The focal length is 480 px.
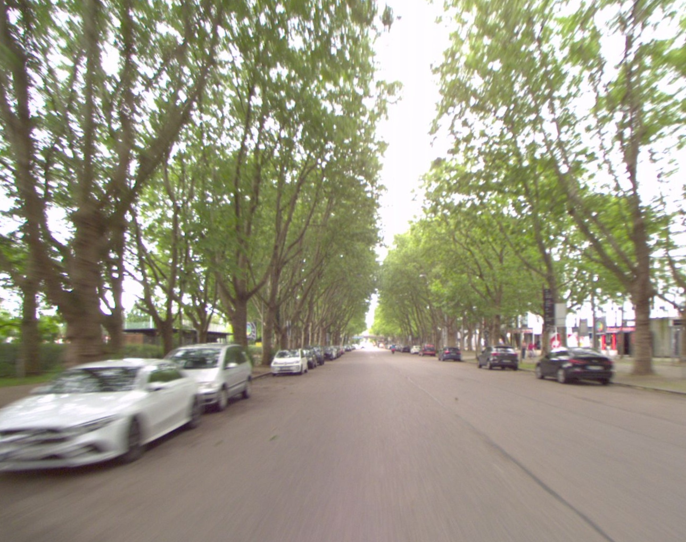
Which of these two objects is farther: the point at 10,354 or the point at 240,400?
the point at 10,354

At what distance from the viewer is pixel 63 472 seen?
19.1 feet

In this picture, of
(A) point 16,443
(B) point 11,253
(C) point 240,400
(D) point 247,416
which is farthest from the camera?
(B) point 11,253

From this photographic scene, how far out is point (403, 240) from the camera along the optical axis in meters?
64.5

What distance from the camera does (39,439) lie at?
5856 mm

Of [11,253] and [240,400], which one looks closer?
[240,400]

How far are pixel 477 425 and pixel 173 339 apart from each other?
98.3 ft

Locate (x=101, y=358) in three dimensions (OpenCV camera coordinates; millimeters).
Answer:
(-6011, 2230, 12304)

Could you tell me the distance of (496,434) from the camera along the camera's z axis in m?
8.08

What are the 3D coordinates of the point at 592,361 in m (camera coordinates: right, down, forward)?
(9.00, 3.22, 16.64)

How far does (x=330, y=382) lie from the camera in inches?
808

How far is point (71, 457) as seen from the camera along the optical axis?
586 centimetres

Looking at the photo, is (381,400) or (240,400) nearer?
(381,400)

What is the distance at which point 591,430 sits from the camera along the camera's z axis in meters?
8.30

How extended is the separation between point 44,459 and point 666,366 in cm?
2888

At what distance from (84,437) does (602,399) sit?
41.4 ft

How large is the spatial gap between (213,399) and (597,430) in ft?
27.1

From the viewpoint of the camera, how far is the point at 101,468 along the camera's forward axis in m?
6.06

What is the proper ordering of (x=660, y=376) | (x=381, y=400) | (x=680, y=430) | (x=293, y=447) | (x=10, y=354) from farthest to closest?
1. (x=10, y=354)
2. (x=660, y=376)
3. (x=381, y=400)
4. (x=680, y=430)
5. (x=293, y=447)

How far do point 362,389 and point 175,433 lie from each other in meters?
9.43

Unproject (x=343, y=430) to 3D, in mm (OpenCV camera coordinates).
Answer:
(27, 3089, 9003)

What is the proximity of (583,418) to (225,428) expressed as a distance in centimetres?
761

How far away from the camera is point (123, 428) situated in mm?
6485
